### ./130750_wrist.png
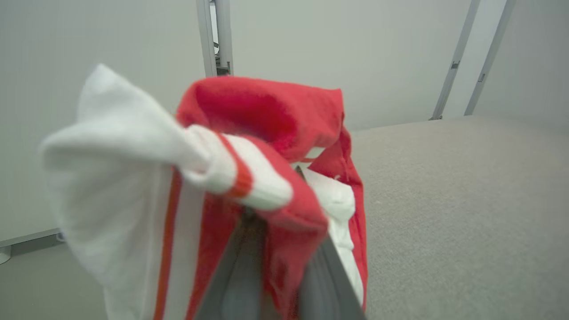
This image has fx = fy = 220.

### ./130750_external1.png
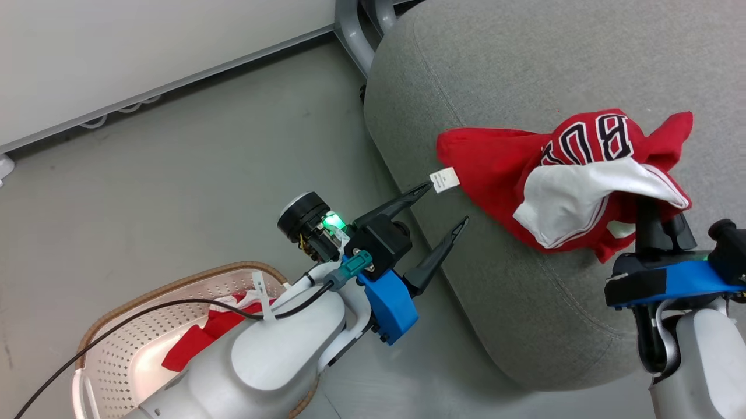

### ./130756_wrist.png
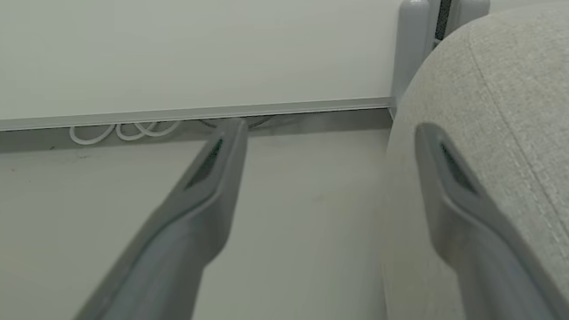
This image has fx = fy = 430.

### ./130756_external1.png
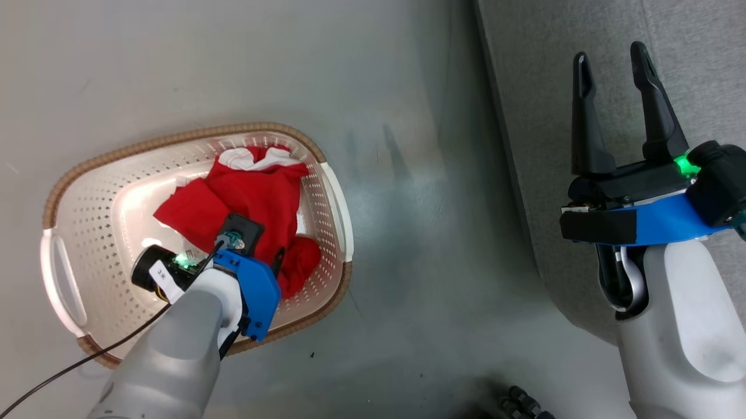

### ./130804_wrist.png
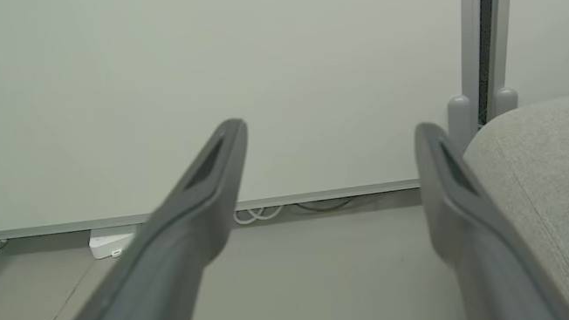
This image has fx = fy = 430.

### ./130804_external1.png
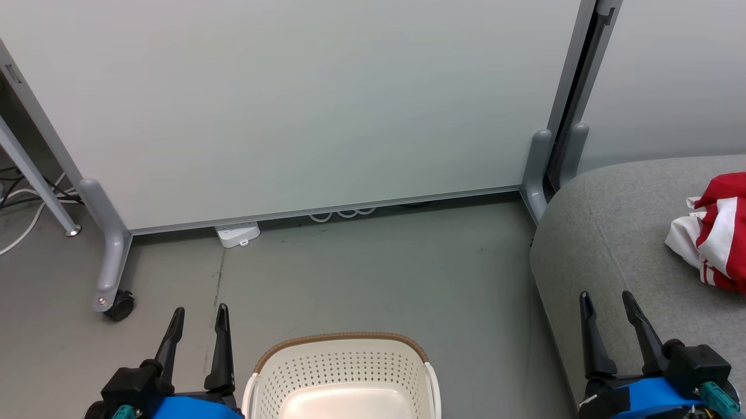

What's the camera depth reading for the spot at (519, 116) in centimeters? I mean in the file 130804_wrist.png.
43
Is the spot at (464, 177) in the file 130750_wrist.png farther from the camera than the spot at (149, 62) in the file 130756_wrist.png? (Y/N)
N.
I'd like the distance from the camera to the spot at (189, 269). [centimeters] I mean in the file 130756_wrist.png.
8
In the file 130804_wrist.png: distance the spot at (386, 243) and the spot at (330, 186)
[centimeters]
15
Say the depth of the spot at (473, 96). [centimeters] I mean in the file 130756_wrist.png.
23
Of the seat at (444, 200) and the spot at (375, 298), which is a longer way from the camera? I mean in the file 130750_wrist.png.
seat at (444, 200)
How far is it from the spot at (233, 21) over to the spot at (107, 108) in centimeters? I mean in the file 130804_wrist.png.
27
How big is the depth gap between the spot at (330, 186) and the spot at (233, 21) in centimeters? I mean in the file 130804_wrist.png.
16
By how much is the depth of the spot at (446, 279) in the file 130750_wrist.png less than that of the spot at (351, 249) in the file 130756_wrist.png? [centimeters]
35
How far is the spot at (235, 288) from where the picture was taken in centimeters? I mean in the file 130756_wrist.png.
52
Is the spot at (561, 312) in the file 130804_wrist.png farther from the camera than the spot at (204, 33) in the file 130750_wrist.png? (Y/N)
N.
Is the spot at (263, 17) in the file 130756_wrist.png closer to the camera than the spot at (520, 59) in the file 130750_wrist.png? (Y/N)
Y.
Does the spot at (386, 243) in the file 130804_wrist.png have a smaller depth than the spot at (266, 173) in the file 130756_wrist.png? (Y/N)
N.
